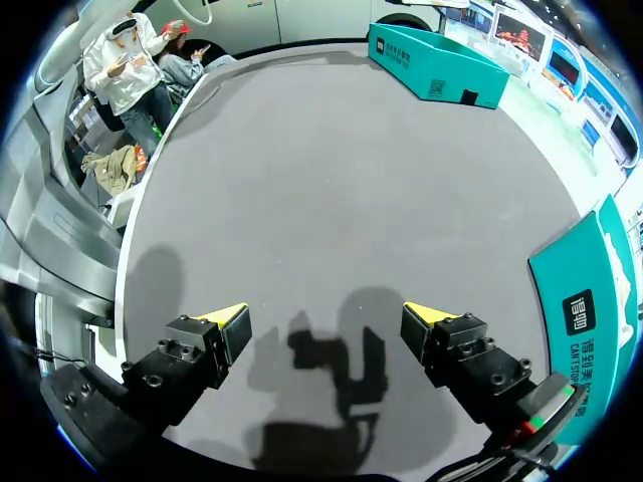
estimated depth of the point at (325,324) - 19.7 centimetres
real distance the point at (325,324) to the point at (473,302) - 17.1 centimetres
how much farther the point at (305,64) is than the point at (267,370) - 34.6 centimetres
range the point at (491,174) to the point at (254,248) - 39.3 centimetres
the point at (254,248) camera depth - 23.9 centimetres
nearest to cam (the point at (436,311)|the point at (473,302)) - the point at (436,311)
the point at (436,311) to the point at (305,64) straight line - 72.1 centimetres
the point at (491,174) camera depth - 28.0 centimetres
